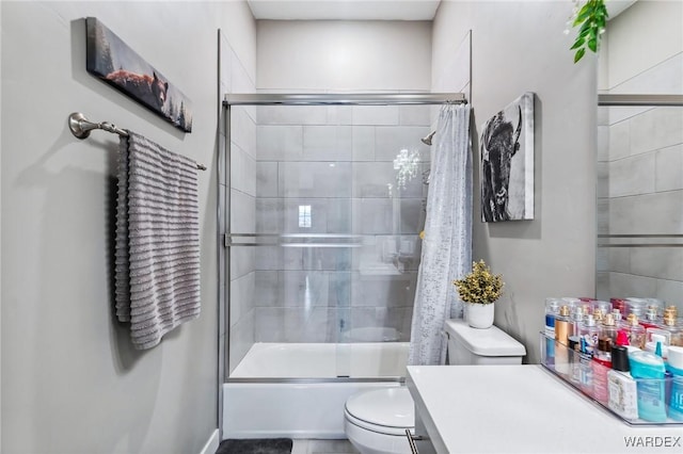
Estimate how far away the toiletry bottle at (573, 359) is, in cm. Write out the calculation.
Opposite edges: (574, 335), (573, 382)
True size ≈ 11.8 cm
Apparent size = √((574 − 573)² + (382 − 335)²) = 47 px
Focal length ≈ 340 px
Distance from the camera = focal length × true size / apparent size = 340 × 11.8 / 47 = 85.4 cm
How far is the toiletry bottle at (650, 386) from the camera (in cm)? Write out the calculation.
Opposite edges: (645, 350), (652, 422)
True size ≈ 14.3 cm
Apparent size = √((652 − 645)² + (422 − 350)²) = 72 px
Distance from the camera = focal length × true size / apparent size = 340 × 14.3 / 72 = 67.5 cm
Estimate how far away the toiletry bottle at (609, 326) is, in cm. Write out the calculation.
Opposite edges: (611, 313), (606, 339)
True size ≈ 6.6 cm
Apparent size = √((611 − 606)² + (339 − 313)²) = 26 px
Distance from the camera = focal length × true size / apparent size = 340 × 6.6 / 26 = 86.3 cm
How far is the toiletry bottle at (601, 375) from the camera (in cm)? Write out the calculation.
Opposite edges: (601, 337), (601, 404)
True size ≈ 15.2 cm
Apparent size = 404 − 337 = 67 px
Distance from the camera = focal length × true size / apparent size = 340 × 15.2 / 67 = 77.1 cm
